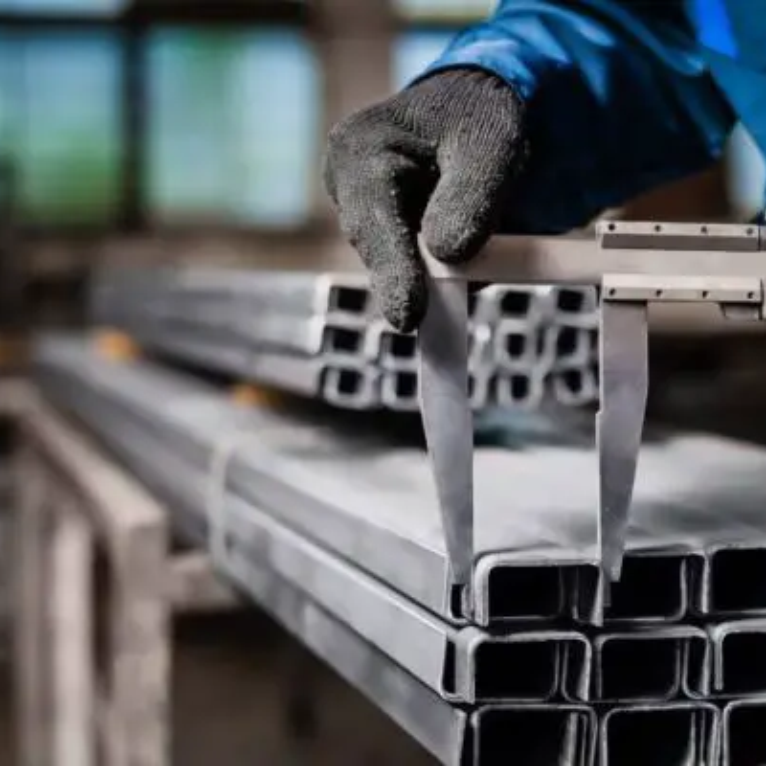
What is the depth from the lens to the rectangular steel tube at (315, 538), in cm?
78.1
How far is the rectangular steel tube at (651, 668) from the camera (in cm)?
78.2
